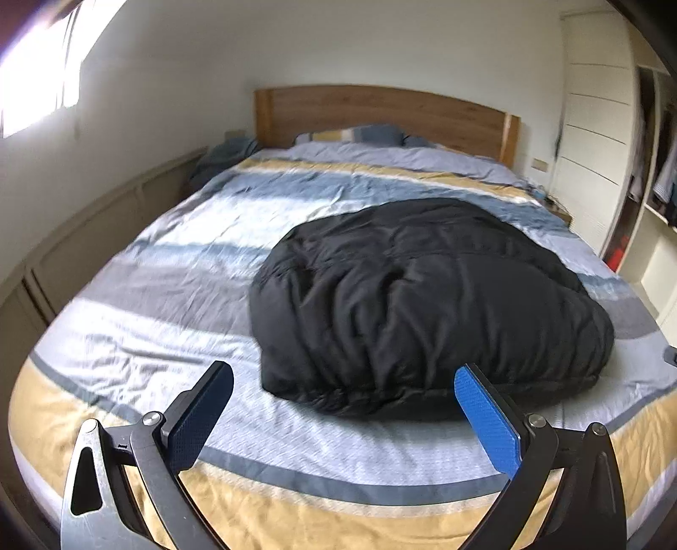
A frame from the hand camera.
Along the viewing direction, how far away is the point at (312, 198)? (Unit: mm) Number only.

815

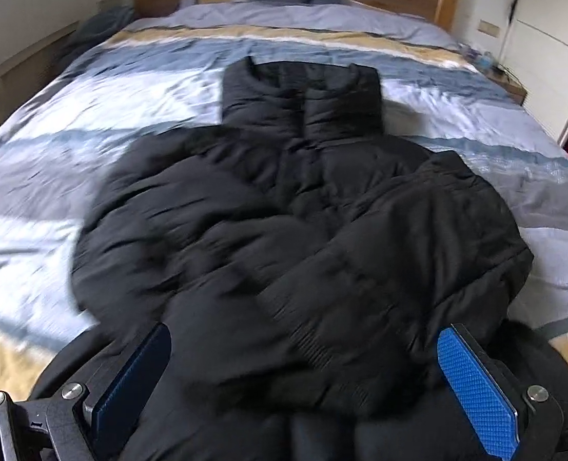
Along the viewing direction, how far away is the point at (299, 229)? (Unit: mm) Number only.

269

